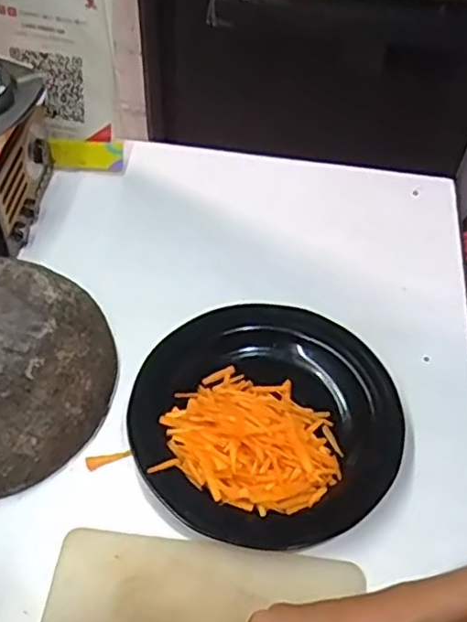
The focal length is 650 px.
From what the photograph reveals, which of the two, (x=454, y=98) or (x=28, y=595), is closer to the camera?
(x=28, y=595)

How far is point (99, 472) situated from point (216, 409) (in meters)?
0.111

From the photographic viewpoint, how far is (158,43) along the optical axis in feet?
5.434

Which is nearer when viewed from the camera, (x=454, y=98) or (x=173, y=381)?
(x=173, y=381)

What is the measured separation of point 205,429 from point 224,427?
18 mm

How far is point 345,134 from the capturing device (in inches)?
63.67

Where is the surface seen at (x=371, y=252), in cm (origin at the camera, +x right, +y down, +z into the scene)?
(15.1, -6.4, 71.2)

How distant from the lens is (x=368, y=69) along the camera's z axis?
1.359m

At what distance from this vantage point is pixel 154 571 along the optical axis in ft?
1.575

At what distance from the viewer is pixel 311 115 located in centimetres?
158.5

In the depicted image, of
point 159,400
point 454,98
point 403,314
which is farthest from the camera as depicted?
point 454,98

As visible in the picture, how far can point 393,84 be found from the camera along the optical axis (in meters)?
1.385

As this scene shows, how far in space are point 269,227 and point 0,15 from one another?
14.39 inches

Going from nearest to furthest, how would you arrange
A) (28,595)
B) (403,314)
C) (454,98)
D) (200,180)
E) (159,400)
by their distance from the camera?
1. (28,595)
2. (159,400)
3. (403,314)
4. (200,180)
5. (454,98)

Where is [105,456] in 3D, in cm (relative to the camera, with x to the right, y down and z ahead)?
(-10.8, 12.3, 54.8)

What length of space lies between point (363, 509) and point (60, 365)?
0.894ft

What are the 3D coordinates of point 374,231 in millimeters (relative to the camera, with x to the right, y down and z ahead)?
(159, -89, 729)

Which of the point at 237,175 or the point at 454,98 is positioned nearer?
the point at 237,175

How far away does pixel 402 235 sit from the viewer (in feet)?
2.411

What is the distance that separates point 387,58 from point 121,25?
0.823 meters

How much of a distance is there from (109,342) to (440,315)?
332 millimetres

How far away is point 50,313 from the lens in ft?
1.852

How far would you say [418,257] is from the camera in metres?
0.720
